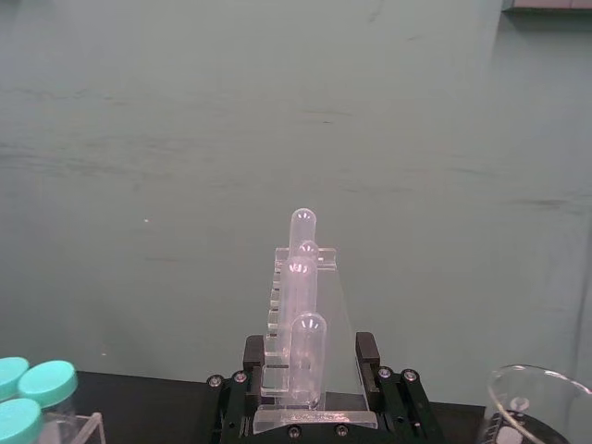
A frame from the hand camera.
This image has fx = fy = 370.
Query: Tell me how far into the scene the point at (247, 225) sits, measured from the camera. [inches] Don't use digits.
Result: Twenty-nine inches
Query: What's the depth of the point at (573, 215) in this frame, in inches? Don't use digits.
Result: Twenty-seven inches
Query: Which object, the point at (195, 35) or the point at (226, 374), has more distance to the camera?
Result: The point at (226, 374)
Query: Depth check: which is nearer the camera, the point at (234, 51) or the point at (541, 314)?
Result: The point at (234, 51)
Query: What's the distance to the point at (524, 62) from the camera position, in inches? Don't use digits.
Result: Twenty-four inches
